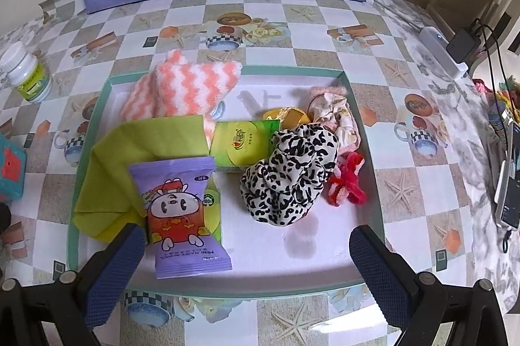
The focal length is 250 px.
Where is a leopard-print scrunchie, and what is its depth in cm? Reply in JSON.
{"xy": [291, 175], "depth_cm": 17.2}
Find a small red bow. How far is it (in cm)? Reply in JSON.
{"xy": [347, 183], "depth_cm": 21.1}
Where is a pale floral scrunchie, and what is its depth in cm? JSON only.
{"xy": [337, 111], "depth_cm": 23.3}
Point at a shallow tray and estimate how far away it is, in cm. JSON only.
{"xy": [363, 127], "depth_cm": 22.9}
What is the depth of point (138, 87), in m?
0.23
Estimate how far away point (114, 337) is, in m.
0.17
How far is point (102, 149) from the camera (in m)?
0.18
